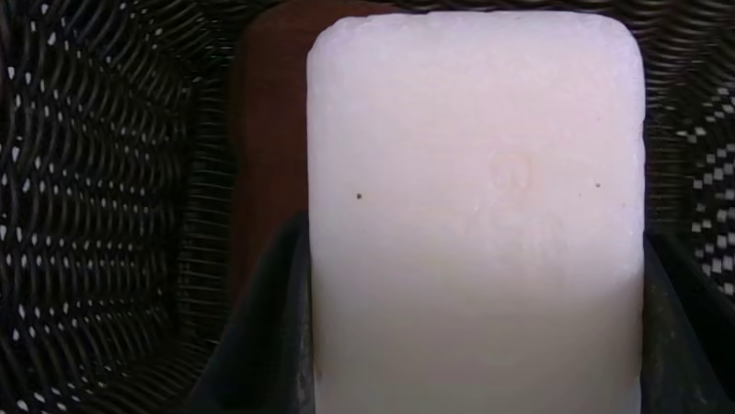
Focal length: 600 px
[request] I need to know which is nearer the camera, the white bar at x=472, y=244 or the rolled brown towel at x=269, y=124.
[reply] white bar
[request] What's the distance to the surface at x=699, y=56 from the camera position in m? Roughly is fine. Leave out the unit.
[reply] 0.24
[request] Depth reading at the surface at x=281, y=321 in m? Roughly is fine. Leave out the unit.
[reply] 0.10
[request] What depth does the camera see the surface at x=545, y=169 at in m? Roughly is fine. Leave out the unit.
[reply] 0.11
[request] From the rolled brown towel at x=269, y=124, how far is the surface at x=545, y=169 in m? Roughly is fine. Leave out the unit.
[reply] 0.17
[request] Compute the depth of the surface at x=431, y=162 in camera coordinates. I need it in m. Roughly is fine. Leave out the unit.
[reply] 0.11
